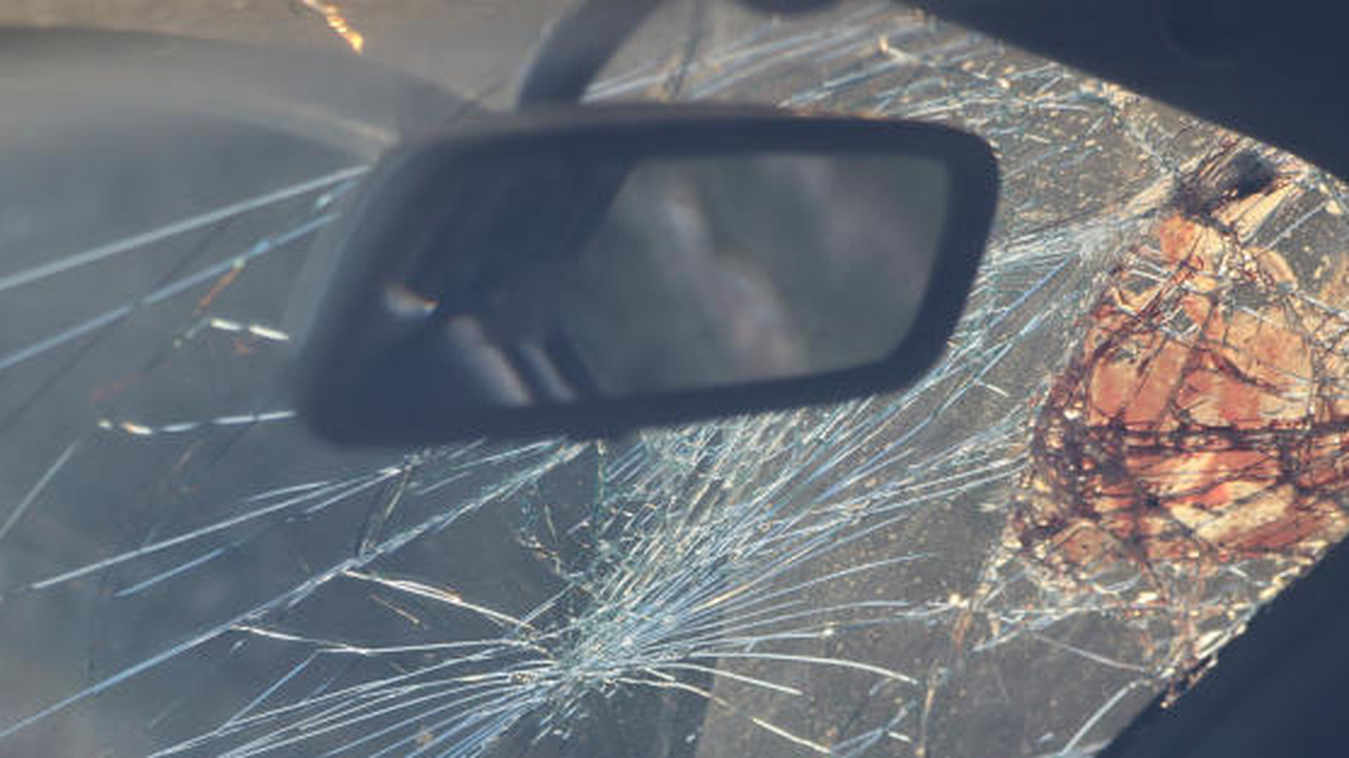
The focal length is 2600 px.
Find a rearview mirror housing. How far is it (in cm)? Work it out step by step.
Location: (638, 272)
Edge pixels: (289, 320), (991, 219)
Size in pixels = √((991 - 289)² + (320 - 219)²) = 709 px
Actual size ≈ 22.4 cm
Depth = focal length · actual size / size in pixels = 2600 · 22.4 / 709 = 82.1 cm
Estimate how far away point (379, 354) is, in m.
0.78
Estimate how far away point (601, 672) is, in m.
0.93
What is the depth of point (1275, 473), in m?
1.07
